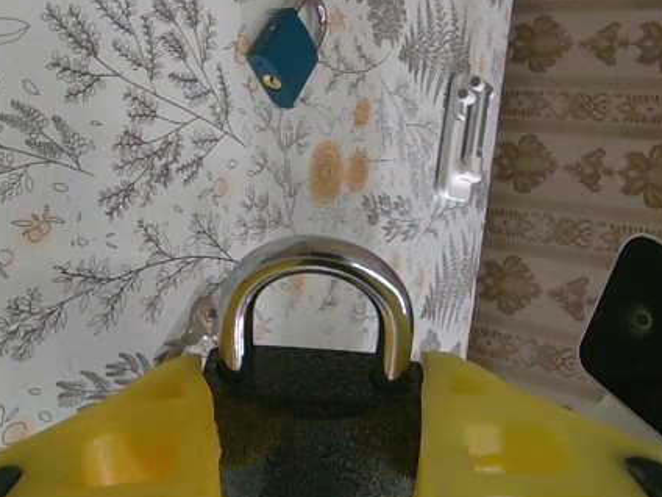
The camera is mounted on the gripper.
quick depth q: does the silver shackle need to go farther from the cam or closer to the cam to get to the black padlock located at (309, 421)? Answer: closer
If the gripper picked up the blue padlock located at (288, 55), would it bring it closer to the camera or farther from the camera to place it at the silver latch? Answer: farther
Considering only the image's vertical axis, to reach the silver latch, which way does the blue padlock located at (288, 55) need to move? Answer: down
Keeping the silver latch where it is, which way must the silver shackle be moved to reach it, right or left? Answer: right
